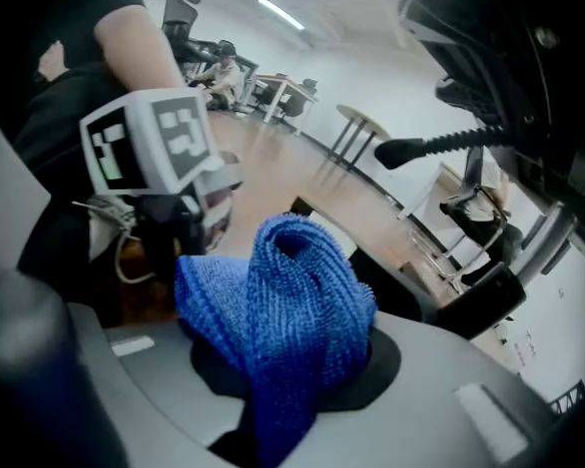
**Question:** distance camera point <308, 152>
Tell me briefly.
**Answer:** 1455 millimeters from the camera.

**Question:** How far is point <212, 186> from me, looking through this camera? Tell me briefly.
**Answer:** 116 millimeters, roughly.

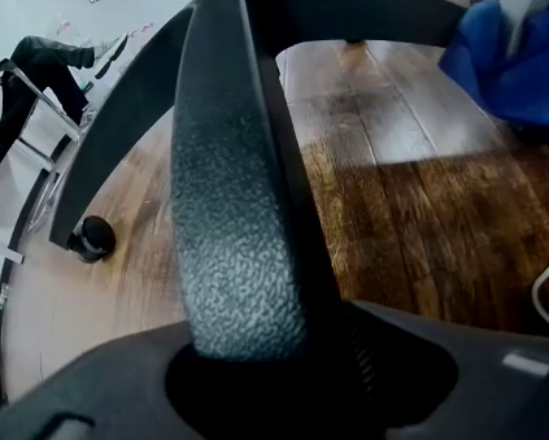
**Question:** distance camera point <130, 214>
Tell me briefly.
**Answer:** 286 millimeters from the camera.

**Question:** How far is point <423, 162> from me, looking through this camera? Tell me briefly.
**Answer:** 150 millimeters, roughly.

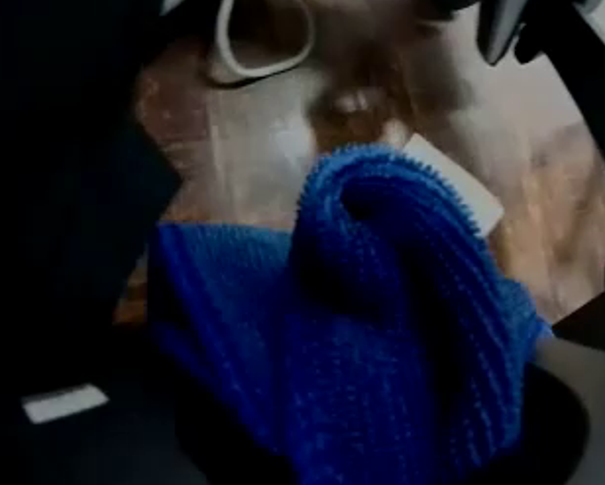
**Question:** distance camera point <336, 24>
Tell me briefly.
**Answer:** 190 millimeters from the camera.

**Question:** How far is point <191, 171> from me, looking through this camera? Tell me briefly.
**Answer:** 173 millimeters, roughly.

